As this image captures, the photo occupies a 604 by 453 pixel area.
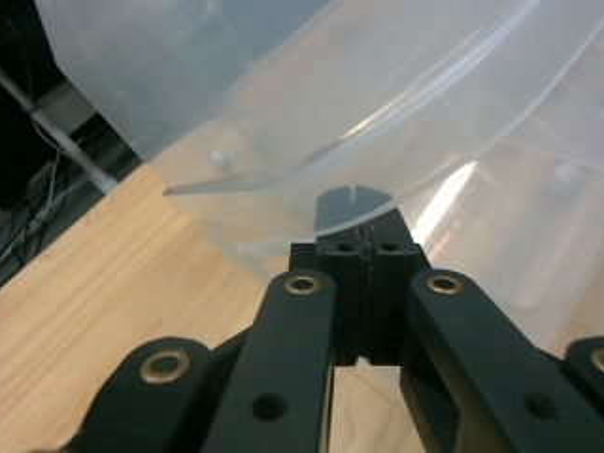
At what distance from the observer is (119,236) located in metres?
0.387

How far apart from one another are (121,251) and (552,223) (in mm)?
345

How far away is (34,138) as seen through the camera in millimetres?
1736

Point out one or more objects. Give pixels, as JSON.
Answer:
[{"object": "lid", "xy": [412, 123]}]

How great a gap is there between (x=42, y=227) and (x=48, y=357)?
1547 millimetres

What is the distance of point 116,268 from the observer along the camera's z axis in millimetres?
362

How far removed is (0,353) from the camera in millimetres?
346

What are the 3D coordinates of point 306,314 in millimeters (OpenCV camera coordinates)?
(1, 15, 70)

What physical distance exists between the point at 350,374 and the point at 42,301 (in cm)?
28.8

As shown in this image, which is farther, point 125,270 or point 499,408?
point 125,270

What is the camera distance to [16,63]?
4.946 feet

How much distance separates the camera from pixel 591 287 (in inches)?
8.91

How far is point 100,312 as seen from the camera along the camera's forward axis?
337 mm

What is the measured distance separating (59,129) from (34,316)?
52.58 inches

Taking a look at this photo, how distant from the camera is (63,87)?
4.807 feet

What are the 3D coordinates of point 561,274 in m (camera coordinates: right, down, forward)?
(0.156, 0.029, 0.238)

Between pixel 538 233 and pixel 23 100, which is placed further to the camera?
pixel 23 100
